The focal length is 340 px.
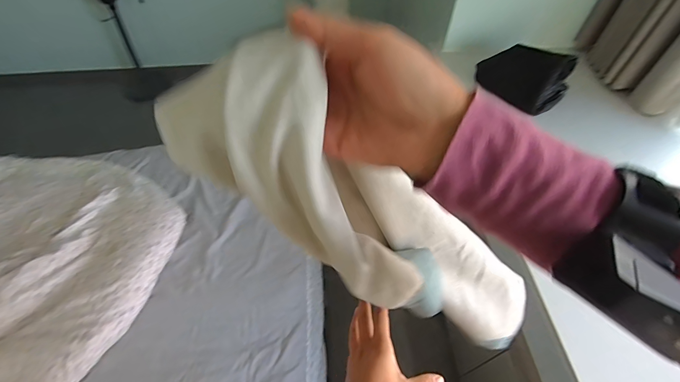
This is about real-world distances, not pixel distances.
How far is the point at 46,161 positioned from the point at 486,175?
144.3 centimetres

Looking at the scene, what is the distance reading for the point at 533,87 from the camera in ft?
3.286

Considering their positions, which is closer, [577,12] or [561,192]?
[561,192]

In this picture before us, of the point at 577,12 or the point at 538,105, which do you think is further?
the point at 577,12

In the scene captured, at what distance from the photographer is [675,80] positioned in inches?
37.23

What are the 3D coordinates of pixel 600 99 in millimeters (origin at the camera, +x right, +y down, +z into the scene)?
(815, -287, 1050)

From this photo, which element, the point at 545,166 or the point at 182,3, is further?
the point at 182,3

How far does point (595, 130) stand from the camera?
1105mm

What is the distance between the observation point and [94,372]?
767 mm

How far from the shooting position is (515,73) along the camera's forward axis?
1.014 m

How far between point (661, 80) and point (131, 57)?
256.8 cm

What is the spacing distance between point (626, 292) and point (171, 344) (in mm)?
902

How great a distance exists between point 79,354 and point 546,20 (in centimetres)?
178.2

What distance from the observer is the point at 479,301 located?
1.308 feet

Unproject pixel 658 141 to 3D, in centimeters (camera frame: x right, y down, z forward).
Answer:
(96.3, -15.0, 101.4)

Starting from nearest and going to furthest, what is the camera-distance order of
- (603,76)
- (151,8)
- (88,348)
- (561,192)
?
(561,192), (88,348), (603,76), (151,8)

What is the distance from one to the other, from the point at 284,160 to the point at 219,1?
7.381 feet

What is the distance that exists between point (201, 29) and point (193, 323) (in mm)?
1898

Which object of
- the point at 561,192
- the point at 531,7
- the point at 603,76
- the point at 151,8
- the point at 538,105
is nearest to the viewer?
the point at 561,192

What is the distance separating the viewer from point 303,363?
2.634ft

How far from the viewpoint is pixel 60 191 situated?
1.002 m

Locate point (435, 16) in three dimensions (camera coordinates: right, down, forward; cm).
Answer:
(52.2, -95.2, 182.8)

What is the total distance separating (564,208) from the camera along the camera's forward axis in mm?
181
